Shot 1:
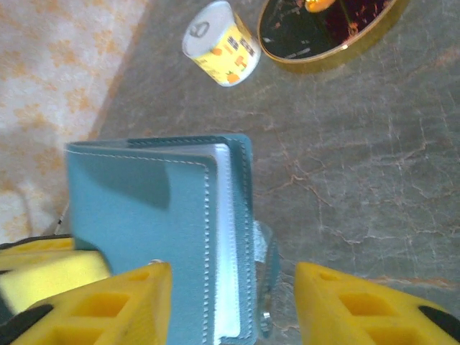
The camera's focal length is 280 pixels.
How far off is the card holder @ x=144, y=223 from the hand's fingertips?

approx. 1.7 in

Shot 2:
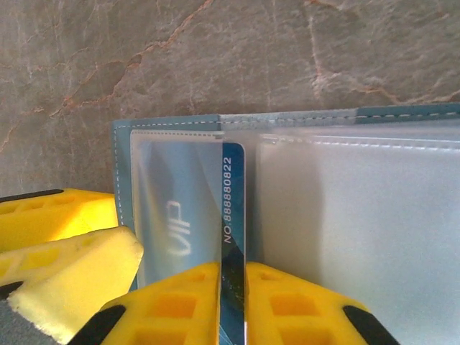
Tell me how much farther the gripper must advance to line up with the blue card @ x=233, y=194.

approx. 0.2 in

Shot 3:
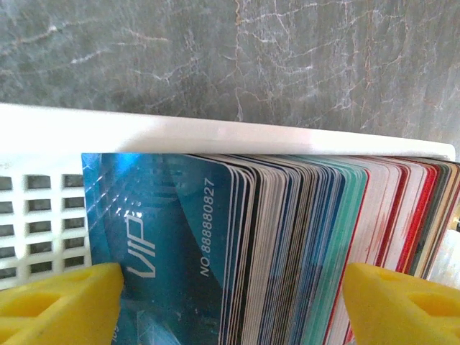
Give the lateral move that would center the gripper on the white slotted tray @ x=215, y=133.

0.2 in to the left

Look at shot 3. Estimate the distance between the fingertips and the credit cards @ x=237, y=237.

approx. 1.2 in

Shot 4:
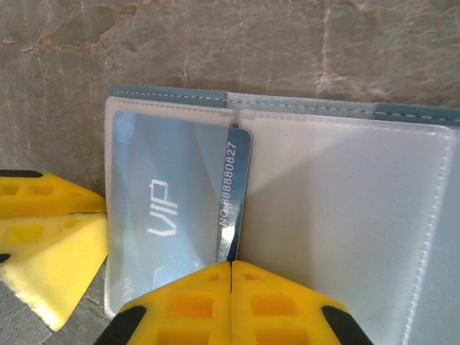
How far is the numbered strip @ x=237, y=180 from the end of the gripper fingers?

approx. 1.3 in

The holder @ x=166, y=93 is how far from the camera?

approx. 3.9 in

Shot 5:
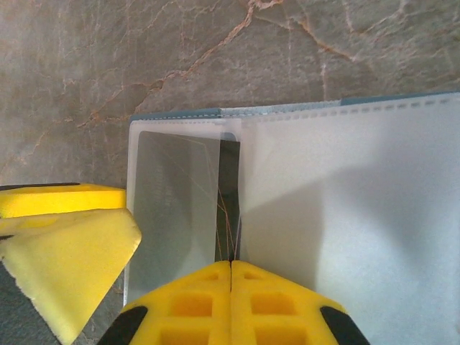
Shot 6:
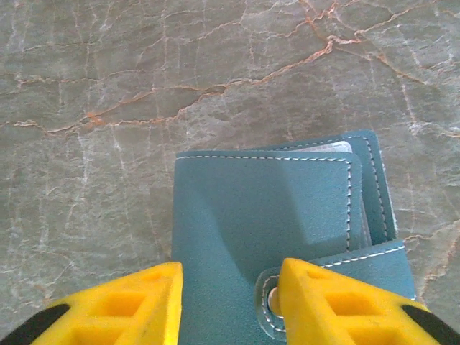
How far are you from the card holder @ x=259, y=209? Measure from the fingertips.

approx. 0.9 in

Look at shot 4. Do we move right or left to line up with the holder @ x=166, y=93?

left

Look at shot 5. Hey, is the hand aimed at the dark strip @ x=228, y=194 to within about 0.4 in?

no

